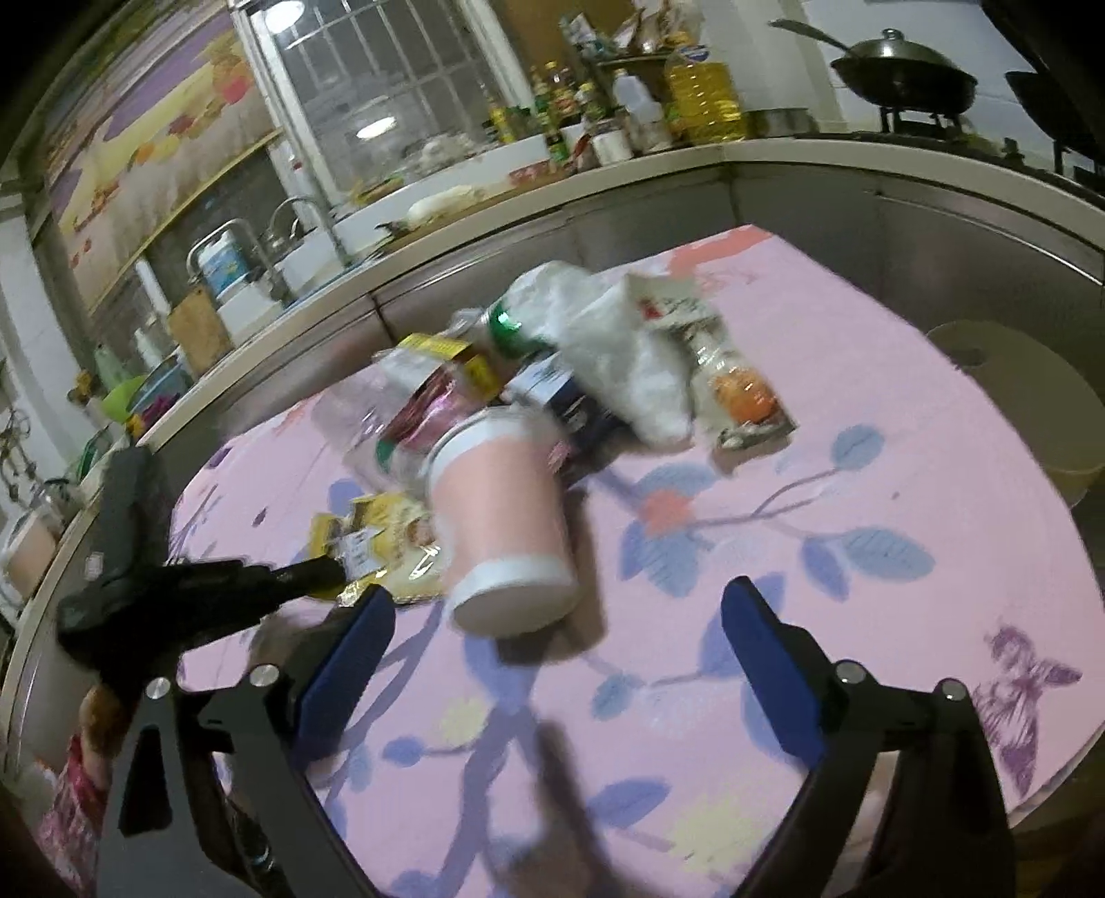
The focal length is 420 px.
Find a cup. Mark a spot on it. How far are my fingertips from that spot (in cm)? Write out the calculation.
Where the fingertips would meet: at (559, 588), depth ≈ 12.9 cm
Cup: at (492, 490), depth ≈ 17.1 cm
Ahead = object depth − fingertip depth = 17.1 − 12.9 = 4.2 cm
Right of the fingertips ≈ -2.7 cm
Down from the fingertips ≈ -2.9 cm
Total distance = √(ahead² + right² + down²) = √(4.2² + (-2.7)² + (-2.9)²) = 5.8 cm
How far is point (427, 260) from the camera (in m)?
0.656
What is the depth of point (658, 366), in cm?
22.3
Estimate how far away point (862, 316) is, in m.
0.238
